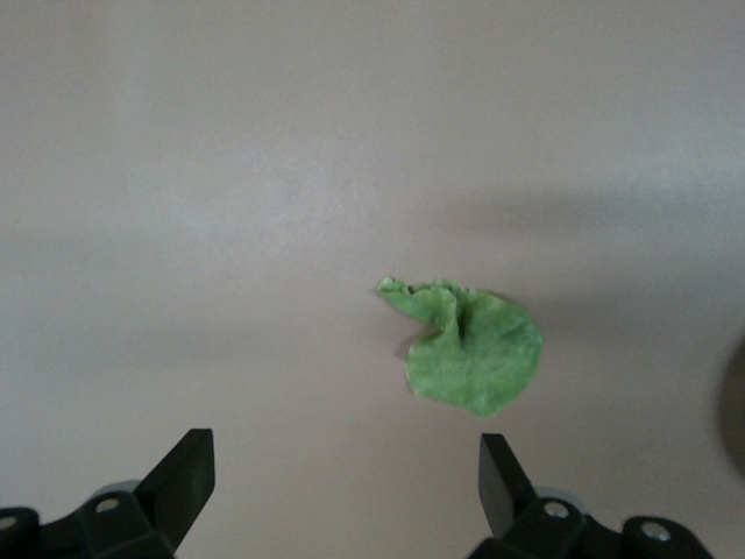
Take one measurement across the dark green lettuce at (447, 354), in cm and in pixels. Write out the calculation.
Actual size ≈ 9.9 cm
Endpoints: (433, 398), (470, 289)
Apparent size = √((470 - 433)² + (398 - 289)²) = 115 px
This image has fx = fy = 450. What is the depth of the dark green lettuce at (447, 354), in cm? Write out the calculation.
Depth = focal length × actual size / apparent size = 450 × 9.9 / 115 = 38.7 cm
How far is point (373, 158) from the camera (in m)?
0.363
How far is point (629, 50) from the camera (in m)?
0.333
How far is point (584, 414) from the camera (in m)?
0.379
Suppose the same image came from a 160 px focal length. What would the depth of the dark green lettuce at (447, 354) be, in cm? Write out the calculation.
Depth = focal length × actual size / apparent size = 160 × 9.9 / 115 = 13.8 cm
